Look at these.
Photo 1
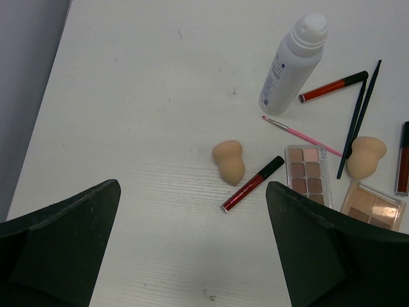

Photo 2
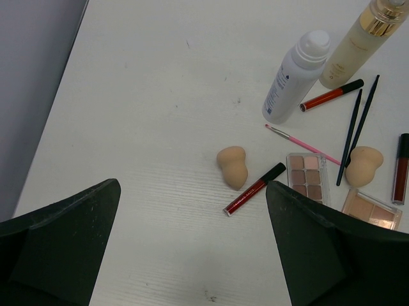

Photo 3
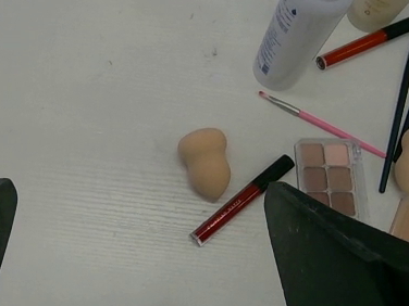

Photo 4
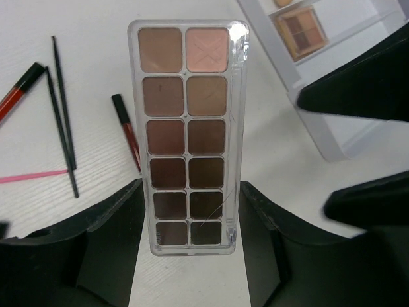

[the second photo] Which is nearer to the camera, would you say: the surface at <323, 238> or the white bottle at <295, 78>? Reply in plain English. Should be the surface at <323, 238>.
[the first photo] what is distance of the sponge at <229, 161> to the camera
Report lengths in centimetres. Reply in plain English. Its depth is about 31.2 centimeters.
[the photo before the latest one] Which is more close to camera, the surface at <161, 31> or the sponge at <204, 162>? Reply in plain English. The sponge at <204, 162> is nearer.
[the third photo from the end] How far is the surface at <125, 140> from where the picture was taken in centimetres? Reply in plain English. I'd say 36.9 centimeters.
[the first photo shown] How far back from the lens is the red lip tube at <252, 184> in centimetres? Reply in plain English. Estimated at 32.2 centimeters.
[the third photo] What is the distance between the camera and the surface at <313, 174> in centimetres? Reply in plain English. 36.4 centimeters or so.
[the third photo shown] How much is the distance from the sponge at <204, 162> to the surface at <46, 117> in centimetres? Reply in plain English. Best guess: 14.6 centimeters.
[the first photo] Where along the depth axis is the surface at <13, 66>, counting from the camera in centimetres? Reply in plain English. 35.9 centimeters or so.
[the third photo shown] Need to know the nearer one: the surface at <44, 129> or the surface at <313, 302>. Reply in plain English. That's the surface at <313, 302>.
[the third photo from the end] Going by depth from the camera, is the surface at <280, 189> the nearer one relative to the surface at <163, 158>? Yes
